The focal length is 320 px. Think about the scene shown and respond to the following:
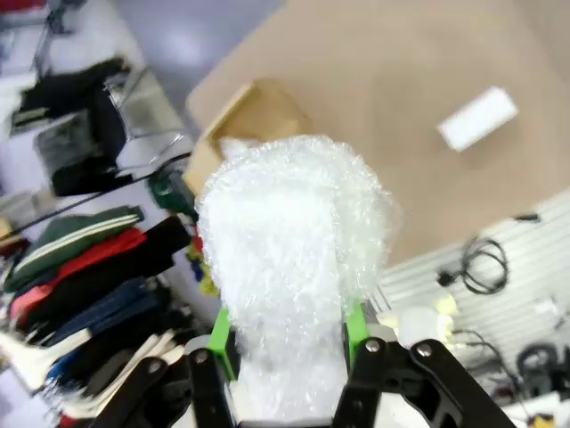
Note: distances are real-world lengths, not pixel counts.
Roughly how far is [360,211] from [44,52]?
13.030 ft

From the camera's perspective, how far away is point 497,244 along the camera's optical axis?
68.9 cm

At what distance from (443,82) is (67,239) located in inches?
55.10

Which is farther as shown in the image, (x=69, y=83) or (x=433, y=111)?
(x=69, y=83)

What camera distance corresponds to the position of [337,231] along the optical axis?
12.1 centimetres

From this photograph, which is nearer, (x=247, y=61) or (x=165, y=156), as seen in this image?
(x=247, y=61)

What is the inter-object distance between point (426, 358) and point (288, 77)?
0.648 metres

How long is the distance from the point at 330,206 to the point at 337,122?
22.01 inches

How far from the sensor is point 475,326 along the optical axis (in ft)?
2.601

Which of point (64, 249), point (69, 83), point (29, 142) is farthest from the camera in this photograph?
point (29, 142)

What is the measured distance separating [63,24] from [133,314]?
287.6cm

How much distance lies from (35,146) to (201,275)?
1397 millimetres

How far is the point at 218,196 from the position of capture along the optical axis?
12.1cm

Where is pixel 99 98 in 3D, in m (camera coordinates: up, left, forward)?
(0.753, 1.184, 1.697)

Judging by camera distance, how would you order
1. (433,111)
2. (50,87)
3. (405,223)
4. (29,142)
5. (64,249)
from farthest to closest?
(29,142), (50,87), (64,249), (405,223), (433,111)

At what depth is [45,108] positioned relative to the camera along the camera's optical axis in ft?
5.066

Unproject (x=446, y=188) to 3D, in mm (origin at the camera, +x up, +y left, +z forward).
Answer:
(59, -313, 586)

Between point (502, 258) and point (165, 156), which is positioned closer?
point (502, 258)

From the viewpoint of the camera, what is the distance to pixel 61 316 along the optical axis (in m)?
1.105

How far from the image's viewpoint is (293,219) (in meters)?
0.119

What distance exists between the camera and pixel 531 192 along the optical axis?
50.4 cm

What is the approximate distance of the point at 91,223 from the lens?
122.7cm

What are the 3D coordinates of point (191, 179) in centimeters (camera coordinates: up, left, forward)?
(10.4, 25.5, 83.2)
